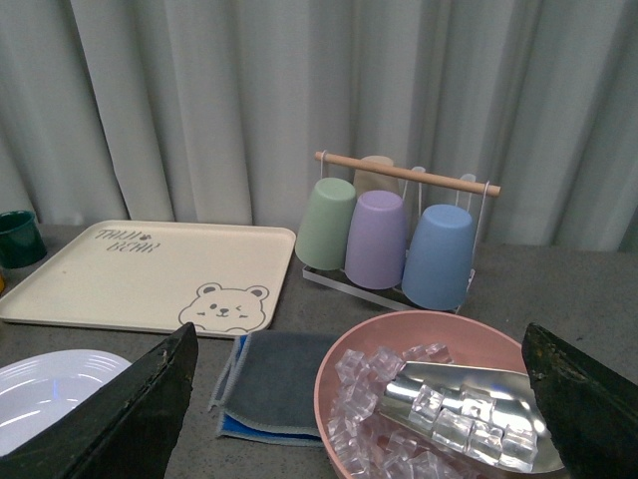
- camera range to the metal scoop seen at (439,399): 0.319 meters
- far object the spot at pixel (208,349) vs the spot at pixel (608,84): the spot at pixel (608,84)
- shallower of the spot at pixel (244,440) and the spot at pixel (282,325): the spot at pixel (244,440)
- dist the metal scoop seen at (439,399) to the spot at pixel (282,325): 0.252 meters
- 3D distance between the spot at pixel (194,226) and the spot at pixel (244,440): 0.451 meters
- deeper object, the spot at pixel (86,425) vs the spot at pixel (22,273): the spot at pixel (22,273)
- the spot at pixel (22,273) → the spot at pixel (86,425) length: 0.716 meters
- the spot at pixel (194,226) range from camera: 0.738 meters
